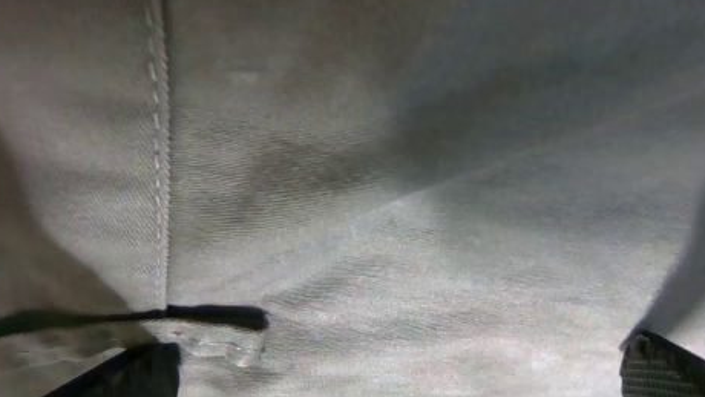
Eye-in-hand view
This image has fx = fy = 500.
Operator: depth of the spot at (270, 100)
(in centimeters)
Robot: Around 7 cm.
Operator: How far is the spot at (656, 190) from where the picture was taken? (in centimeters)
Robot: Looks like 8 cm.
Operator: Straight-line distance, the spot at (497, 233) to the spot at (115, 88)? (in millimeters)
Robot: About 59 mm apart.
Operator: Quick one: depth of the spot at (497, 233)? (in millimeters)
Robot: Roughly 81 mm.
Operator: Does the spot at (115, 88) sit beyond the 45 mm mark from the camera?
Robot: Yes
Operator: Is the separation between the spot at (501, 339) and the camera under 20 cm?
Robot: Yes
